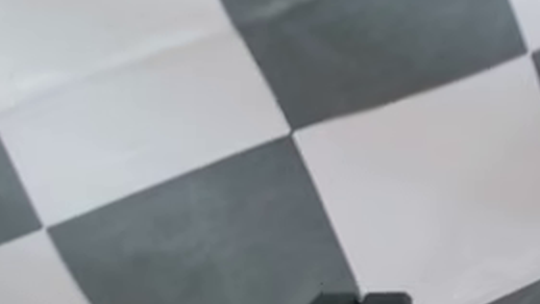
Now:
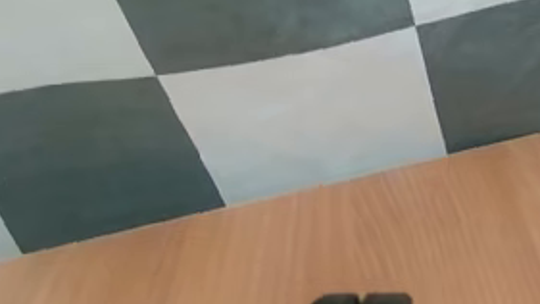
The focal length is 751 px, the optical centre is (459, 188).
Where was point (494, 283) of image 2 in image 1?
out of view
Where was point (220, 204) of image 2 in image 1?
out of view
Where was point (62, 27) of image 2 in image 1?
out of view
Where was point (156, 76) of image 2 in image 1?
out of view
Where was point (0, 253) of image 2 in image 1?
out of view
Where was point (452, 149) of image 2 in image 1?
out of view
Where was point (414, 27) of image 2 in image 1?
out of view
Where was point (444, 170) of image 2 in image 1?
out of view
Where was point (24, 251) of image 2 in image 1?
out of view
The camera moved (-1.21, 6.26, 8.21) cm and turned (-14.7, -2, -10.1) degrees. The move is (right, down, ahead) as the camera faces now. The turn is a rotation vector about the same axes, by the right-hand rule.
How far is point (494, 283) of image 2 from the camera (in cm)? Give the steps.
Same point in image 1: out of view, so can't triangulate
Estimated depth: about 35.2 cm
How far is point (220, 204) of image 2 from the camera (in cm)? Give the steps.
Same point in image 1: out of view, so can't triangulate
Estimated depth: about 48.1 cm
